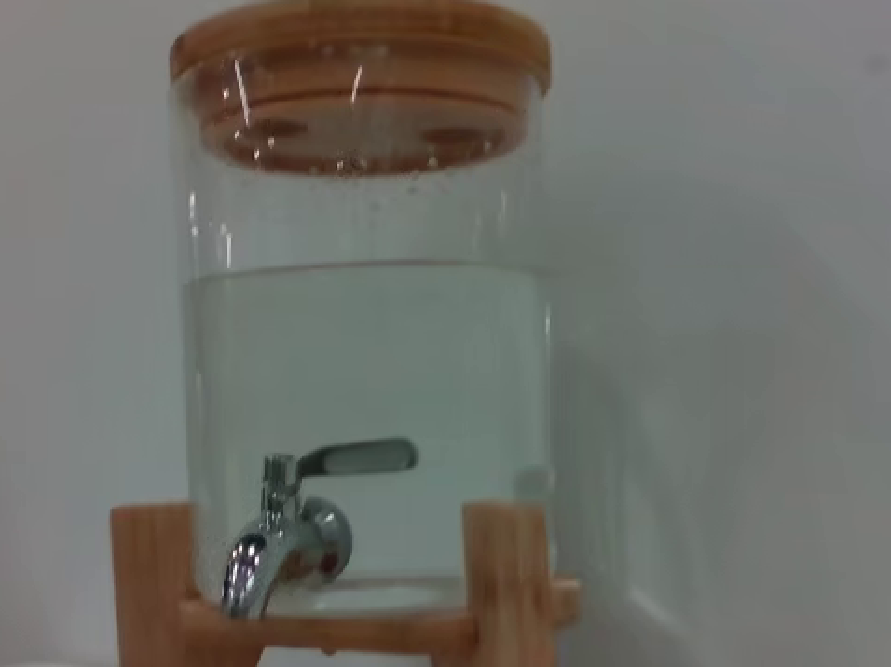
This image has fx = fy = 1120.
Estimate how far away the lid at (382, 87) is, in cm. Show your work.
Physical size ≈ 14.2 cm
Endpoints: (178, 87), (548, 87)
Size in the image = 548 - 178 = 370 px
Distance from the camera = focal length * physical size / size in the image = 1120 * 14.2 / 370 = 43.0 cm
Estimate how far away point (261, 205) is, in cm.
41.0
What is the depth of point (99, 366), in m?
0.79
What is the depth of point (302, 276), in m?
0.40
